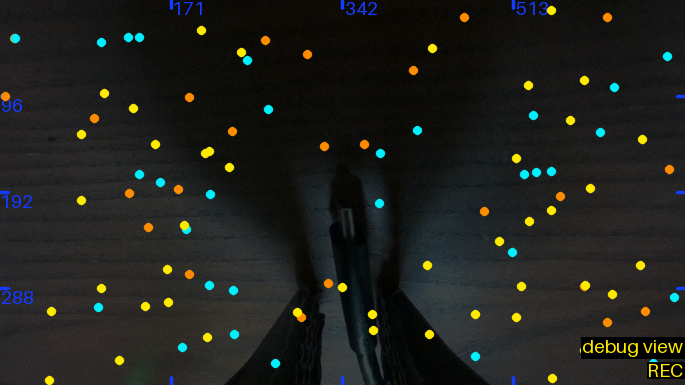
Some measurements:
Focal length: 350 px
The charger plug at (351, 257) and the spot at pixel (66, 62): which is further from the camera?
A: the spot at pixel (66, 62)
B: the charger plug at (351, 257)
B
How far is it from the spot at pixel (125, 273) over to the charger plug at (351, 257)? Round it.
6 cm
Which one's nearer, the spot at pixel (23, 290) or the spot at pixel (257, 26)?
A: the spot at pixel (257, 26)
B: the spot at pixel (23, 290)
A
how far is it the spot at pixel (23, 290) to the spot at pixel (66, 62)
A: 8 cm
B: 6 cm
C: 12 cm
A
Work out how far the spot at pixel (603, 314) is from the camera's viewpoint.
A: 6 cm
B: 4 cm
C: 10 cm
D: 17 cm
C
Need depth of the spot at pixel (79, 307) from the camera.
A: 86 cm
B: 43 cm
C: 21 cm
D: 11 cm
D
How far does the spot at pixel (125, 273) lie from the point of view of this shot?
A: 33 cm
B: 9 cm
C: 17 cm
B
